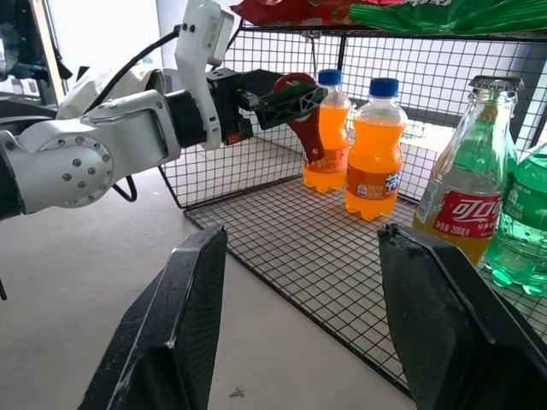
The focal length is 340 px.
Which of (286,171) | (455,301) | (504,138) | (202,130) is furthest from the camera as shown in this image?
(286,171)

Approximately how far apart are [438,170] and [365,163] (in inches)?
5.18

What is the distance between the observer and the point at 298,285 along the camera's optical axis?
11.91 inches

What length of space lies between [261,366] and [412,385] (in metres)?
0.176

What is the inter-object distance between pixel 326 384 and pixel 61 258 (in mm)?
282

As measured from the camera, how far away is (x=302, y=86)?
0.289 m

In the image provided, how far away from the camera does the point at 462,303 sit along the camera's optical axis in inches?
2.43

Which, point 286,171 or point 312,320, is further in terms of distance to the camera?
point 286,171

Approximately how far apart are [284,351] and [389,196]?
23.1 centimetres

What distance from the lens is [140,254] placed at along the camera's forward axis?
345 millimetres

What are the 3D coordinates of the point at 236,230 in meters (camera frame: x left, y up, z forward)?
(0.039, -0.029, 0.386)

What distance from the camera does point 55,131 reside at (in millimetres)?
226

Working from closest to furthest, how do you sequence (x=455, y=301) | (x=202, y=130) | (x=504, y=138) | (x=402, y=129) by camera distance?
(x=455, y=301) < (x=504, y=138) < (x=202, y=130) < (x=402, y=129)

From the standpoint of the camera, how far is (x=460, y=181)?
23.7cm

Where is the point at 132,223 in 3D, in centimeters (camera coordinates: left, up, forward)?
(16.4, -2.3, 40.0)

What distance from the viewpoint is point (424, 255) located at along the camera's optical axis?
0.240ft

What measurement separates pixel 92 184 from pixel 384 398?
247 millimetres

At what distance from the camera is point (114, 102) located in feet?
0.853

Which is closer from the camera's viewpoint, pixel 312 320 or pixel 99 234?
pixel 312 320

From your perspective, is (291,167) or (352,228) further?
(291,167)

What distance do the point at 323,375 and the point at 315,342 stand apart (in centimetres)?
2.7

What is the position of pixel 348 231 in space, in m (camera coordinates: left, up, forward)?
(-0.091, -0.031, 0.391)

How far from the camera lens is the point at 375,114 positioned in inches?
14.20
